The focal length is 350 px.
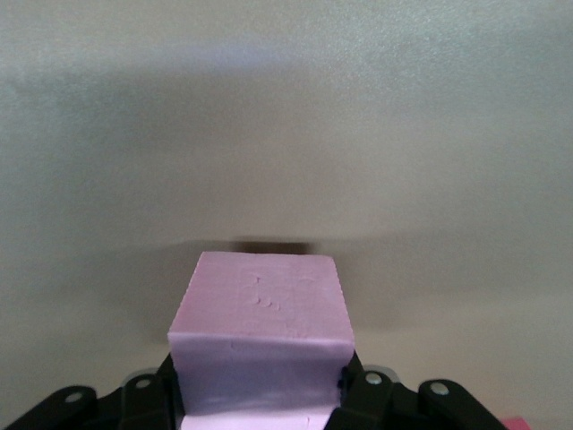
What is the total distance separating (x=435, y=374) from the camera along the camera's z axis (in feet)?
0.75

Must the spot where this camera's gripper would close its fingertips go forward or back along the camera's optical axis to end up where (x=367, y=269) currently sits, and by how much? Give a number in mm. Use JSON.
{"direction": "forward", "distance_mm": 32}

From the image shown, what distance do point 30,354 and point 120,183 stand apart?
0.13 metres

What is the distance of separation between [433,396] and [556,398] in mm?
215

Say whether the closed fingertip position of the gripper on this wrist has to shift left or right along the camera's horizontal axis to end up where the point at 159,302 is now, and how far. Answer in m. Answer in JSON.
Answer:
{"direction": "left", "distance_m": 0.063}

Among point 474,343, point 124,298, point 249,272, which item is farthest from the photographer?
point 474,343

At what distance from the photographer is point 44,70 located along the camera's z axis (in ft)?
0.50

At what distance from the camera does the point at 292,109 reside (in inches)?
6.38

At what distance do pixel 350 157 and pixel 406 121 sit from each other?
0.102 feet

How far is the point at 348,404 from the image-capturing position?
96 mm

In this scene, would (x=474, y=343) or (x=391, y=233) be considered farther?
(x=474, y=343)

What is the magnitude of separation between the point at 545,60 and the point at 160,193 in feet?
0.63

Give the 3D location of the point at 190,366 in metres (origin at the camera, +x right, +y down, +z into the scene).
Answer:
(-0.034, 0.052, 0.119)

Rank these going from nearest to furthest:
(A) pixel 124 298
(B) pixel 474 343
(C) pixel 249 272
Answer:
(C) pixel 249 272, (A) pixel 124 298, (B) pixel 474 343

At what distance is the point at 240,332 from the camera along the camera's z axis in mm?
117

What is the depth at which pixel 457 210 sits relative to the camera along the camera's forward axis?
184 millimetres

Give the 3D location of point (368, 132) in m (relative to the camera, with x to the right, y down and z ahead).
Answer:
(0.038, -0.041, 0.167)

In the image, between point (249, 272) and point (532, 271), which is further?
point (532, 271)

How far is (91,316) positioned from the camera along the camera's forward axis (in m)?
0.20

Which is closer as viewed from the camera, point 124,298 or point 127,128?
point 127,128

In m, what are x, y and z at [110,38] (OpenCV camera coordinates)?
(-0.077, -0.077, 0.148)

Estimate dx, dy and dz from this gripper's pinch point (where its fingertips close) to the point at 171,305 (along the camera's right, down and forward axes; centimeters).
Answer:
(-5.7, -0.8, 3.6)

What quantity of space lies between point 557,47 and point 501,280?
124 mm

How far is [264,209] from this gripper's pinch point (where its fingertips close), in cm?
6.6

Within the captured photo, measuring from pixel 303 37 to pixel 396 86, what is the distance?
48mm

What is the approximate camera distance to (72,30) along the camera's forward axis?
14.7 centimetres

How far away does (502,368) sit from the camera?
0.753 feet
